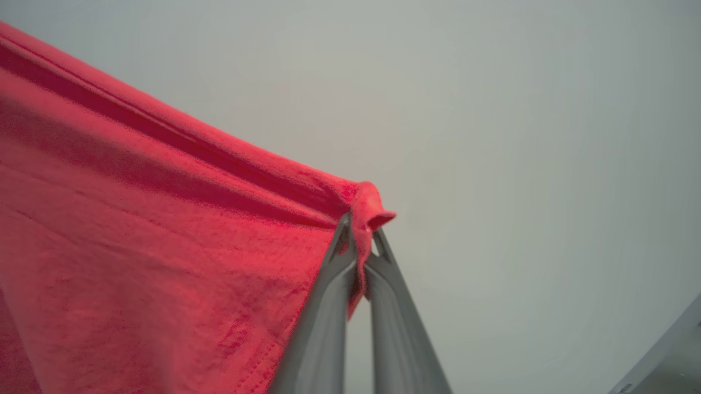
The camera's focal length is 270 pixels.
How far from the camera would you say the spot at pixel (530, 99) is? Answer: Roughly 274 mm.
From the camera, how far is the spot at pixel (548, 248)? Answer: It's roughly 295 mm from the lens.
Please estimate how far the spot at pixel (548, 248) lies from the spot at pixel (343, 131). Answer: approx 282 mm
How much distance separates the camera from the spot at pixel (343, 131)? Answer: That's 367 mm.
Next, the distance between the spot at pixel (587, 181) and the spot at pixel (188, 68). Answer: ~523 mm
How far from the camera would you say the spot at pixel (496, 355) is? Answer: Its depth is about 368 mm.
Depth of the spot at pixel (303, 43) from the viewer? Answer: Roughly 357 mm from the viewpoint.
